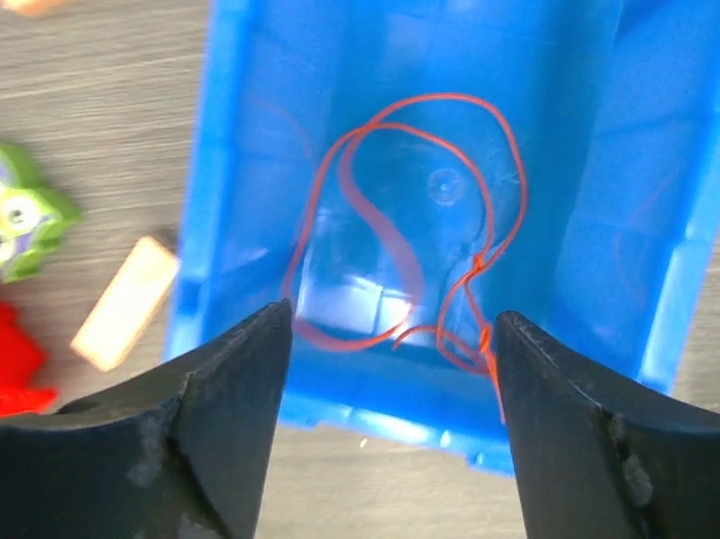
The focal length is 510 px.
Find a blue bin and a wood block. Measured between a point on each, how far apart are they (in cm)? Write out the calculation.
Blue bin: pixel (616, 62), depth ≈ 22.3 cm
Wood block: pixel (103, 343), depth ≈ 26.7 cm
Gap in the image plane ≈ 28.6 cm
Depth gap = 26.7 - 22.3 = 4.4 cm
Total distance = √(gap in the image plane² + depth gap²) = √(28.6² + 4.4²) = 28.9 cm
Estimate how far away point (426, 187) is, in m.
0.252
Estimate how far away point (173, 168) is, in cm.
26.4
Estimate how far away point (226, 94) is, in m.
0.145
